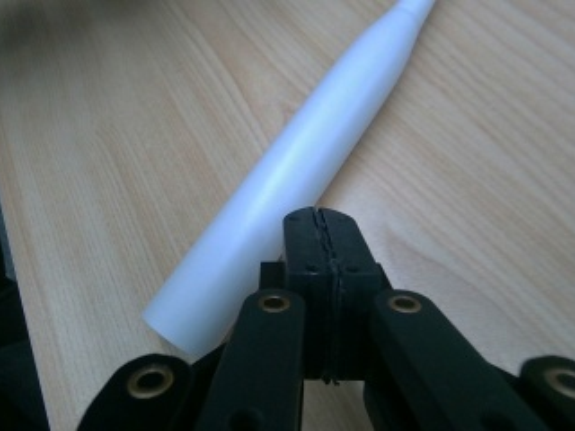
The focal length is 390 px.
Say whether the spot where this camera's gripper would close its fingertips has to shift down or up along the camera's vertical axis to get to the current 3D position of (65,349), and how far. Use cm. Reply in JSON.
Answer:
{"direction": "down", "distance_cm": 4.0}

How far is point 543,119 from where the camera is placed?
145 mm

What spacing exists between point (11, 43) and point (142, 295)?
180 mm

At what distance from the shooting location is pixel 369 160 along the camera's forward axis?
0.486 ft

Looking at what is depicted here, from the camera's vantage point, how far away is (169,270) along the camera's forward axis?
0.464ft

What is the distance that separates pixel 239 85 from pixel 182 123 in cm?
3.1

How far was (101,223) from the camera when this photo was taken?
155 millimetres

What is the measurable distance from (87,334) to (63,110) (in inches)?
4.43

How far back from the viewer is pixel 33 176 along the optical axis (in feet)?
0.56

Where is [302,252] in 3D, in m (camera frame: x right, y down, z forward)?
(0.003, 0.008, 0.083)

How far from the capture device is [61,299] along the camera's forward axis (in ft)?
0.47

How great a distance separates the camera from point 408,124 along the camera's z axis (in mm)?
153

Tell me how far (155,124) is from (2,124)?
8.3 cm

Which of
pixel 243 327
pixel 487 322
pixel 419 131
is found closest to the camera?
pixel 243 327

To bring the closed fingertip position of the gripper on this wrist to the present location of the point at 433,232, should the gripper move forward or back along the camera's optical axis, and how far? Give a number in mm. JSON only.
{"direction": "forward", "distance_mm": 20}

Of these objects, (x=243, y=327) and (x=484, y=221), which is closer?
(x=243, y=327)

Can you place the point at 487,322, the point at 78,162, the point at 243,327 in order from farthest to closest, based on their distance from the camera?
the point at 78,162 → the point at 487,322 → the point at 243,327

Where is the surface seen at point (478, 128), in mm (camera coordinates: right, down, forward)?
(72, -33, 147)

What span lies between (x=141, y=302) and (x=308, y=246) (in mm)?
81

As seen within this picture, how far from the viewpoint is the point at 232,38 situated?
0.621 feet

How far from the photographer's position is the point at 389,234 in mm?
135

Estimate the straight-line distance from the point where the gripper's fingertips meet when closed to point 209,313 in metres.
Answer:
0.04

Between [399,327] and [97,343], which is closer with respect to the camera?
[399,327]

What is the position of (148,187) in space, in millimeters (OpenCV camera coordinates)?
(-57, -11, 159)

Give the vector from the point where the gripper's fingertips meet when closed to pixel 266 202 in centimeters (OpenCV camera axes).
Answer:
(-1.4, -1.1, 1.5)

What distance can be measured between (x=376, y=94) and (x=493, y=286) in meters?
0.08

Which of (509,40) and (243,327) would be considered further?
(509,40)
